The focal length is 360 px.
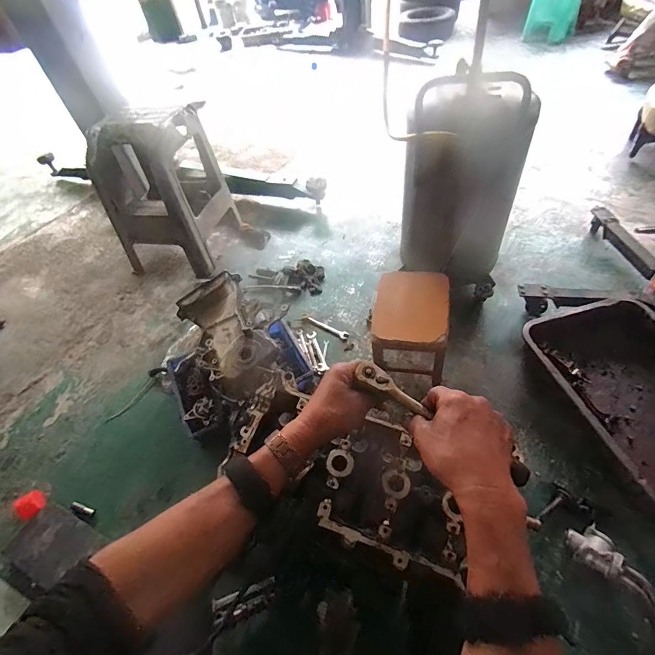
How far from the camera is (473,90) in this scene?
3.220 ft

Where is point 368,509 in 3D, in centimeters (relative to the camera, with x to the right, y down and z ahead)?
(5.9, 26.0, 51.3)

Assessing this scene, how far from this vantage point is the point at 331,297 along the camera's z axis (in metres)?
1.459

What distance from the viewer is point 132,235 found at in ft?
5.501

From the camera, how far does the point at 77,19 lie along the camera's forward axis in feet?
5.125

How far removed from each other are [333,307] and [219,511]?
45.83 inches

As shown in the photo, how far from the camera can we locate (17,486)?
111.0cm

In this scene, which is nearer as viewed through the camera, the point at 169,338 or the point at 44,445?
the point at 44,445

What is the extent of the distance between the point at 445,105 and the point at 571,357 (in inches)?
33.92

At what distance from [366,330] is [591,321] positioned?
0.702 m

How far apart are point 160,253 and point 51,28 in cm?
105.6

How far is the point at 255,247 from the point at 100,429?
997 mm

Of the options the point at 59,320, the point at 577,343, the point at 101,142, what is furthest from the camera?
the point at 59,320

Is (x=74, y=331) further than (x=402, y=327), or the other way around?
(x=74, y=331)

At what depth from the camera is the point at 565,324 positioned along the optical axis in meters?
1.170

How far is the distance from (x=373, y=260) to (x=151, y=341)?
1.008 m

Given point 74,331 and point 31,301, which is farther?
point 31,301

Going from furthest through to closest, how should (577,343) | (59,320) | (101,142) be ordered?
(59,320), (101,142), (577,343)

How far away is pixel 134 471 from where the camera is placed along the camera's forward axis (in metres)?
1.152

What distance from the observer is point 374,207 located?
1.975 meters

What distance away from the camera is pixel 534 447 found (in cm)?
103.9

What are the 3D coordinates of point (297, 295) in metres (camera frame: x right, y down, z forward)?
(-0.126, -0.136, 1.507)

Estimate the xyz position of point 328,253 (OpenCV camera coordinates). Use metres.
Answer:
(0.007, -0.352, 1.699)
